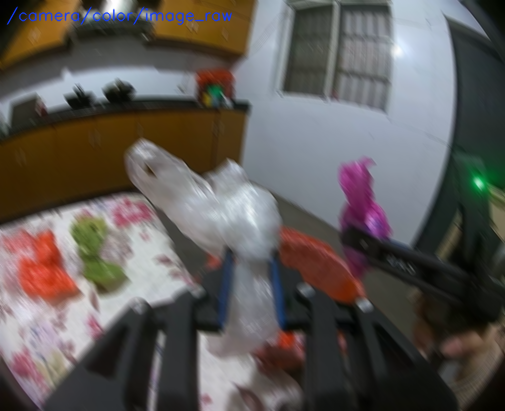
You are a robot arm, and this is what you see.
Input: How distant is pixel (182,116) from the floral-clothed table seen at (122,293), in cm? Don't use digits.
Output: One hundred sixty-eight centimetres.
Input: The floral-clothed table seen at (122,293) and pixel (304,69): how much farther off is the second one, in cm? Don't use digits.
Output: One hundred thirty-four centimetres.
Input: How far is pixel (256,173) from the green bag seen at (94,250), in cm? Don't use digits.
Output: One hundred ninety-one centimetres.
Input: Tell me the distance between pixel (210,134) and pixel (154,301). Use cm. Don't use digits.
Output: One hundred eighty-three centimetres.
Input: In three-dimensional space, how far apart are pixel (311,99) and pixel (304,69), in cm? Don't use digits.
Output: Forty-seven centimetres.
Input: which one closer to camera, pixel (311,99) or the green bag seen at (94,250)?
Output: The green bag seen at (94,250).
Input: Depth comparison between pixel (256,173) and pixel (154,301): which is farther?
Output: Pixel (256,173).
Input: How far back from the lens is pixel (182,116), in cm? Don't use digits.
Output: One hundred fifty-four centimetres.
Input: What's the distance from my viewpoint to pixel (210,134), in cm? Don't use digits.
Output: One hundred eighty-two centimetres.
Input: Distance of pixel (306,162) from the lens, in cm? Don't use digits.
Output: One hundred sixty centimetres.
